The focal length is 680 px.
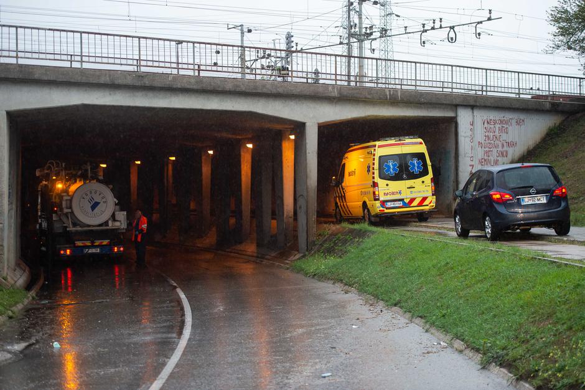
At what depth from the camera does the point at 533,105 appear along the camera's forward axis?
92.7 feet

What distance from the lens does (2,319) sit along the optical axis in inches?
488

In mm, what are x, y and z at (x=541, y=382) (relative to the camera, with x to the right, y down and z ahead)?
(2395, 1797, 6539)

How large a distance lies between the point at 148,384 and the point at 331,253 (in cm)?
1365

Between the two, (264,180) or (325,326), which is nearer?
(325,326)

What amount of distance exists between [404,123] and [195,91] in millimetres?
10216

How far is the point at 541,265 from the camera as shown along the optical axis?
10.2 metres

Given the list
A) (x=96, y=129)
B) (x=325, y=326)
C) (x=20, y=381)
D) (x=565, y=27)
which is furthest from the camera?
(x=565, y=27)

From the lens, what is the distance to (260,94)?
21.2m

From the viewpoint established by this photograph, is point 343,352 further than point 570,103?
No

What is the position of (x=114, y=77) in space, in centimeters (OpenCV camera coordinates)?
(-489, -322, 1866)

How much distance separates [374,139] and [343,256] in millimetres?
12627

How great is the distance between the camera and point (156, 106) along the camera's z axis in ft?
64.2

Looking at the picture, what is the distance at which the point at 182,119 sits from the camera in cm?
2291

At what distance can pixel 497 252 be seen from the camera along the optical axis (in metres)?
12.1

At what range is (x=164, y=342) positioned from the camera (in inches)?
396

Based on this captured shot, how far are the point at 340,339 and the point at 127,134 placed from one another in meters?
19.9

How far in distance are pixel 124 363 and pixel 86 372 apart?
1.90 feet

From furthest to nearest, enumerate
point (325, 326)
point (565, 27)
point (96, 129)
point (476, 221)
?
1. point (565, 27)
2. point (96, 129)
3. point (476, 221)
4. point (325, 326)

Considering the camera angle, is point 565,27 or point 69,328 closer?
point 69,328

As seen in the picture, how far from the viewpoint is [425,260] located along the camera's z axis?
13.6m

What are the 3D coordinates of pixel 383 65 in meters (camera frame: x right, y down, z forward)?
(3.52, -5.01, 26.42)

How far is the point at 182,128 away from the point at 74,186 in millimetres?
4541
